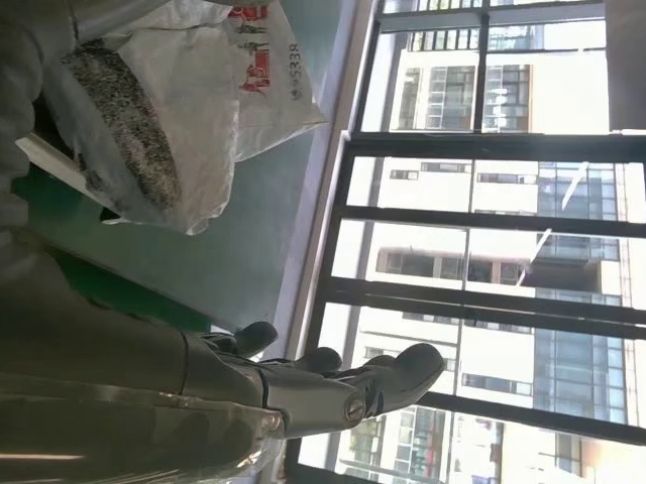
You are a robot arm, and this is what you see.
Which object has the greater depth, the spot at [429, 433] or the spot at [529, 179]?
spot at [529, 179]
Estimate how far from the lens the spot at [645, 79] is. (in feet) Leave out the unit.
8.5
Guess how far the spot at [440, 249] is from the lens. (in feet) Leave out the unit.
9.5
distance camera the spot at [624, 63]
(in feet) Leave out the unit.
8.8
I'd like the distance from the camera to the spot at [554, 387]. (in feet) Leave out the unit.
7.8
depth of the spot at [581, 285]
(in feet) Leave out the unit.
8.3
